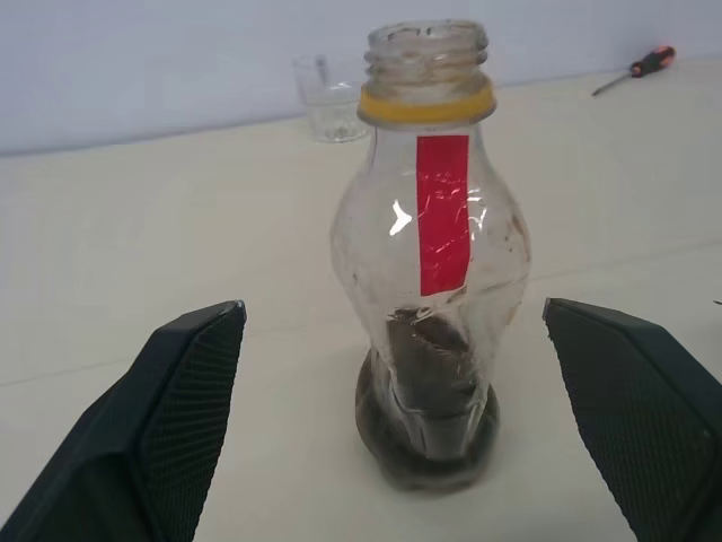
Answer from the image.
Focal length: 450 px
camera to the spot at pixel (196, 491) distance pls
approx. 0.072m
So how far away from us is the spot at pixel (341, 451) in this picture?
approx. 0.188m
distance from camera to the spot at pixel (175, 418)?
approx. 0.066m
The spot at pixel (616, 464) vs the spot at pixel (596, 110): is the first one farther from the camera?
no
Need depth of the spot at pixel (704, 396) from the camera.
approx. 0.062m
